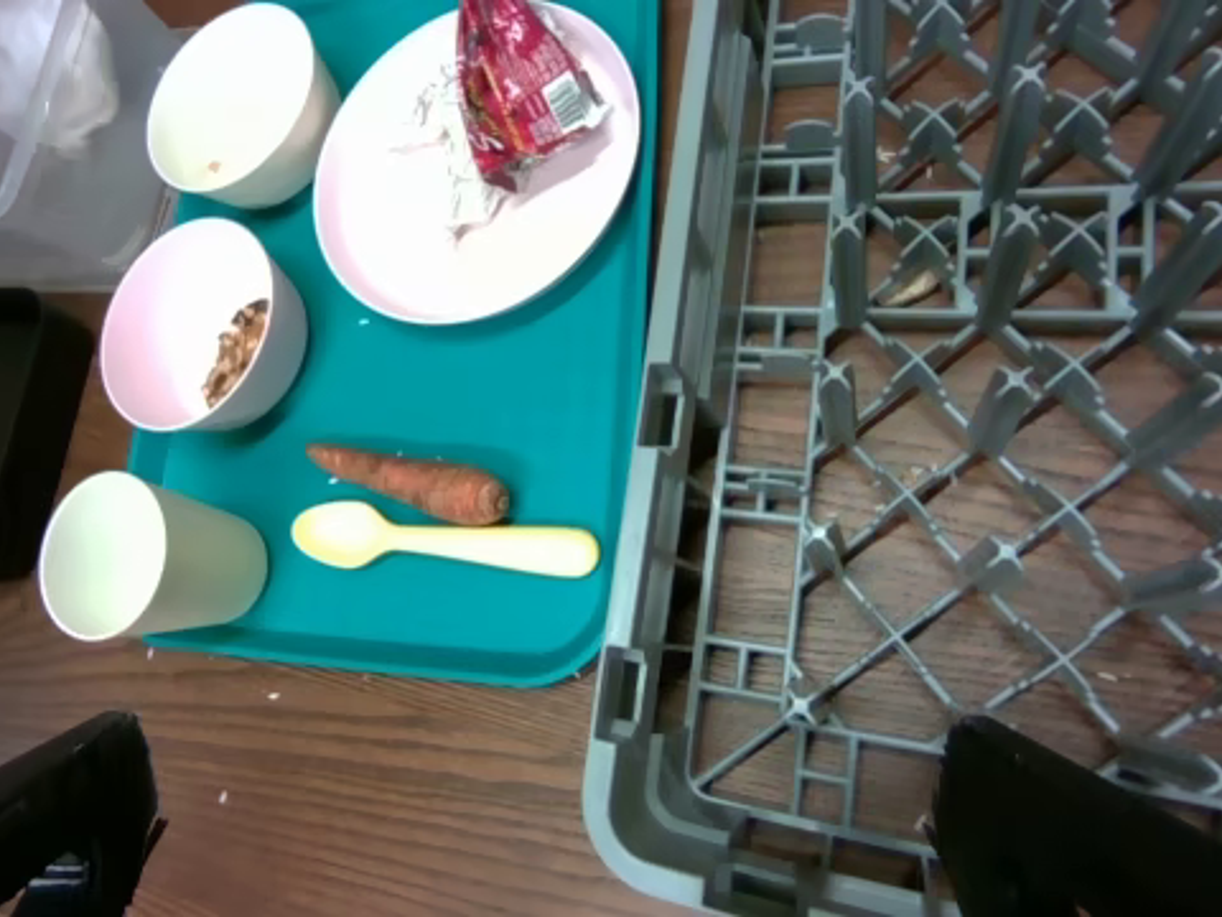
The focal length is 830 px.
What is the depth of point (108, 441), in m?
0.511
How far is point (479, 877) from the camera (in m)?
0.367
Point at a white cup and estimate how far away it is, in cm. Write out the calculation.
Location: (151, 559)
Opposite edges: (141, 480), (161, 629)
Size in the image = sqrt((161 - 141)**2 + (629 - 480)**2) = 150 px
True size ~ 6.8 cm
Depth = focal length * true size / size in the image = 830 * 6.8 / 150 = 37.6 cm
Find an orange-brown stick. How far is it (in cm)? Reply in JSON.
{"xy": [451, 492], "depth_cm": 38.3}
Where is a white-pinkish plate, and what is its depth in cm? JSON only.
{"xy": [428, 278], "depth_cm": 44.0}
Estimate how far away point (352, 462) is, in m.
0.414
